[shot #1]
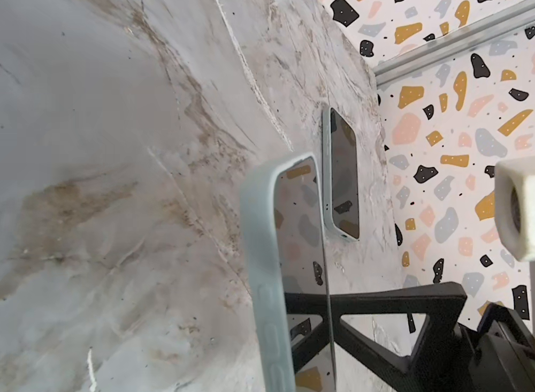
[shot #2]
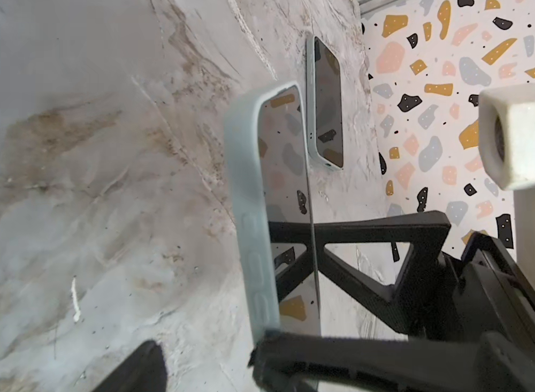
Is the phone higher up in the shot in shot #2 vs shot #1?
yes

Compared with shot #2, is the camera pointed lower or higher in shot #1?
higher

